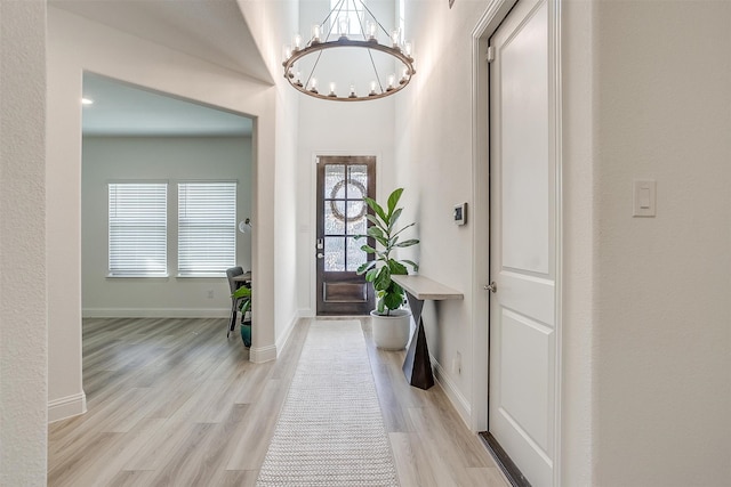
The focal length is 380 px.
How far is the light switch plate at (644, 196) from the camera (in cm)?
120.8
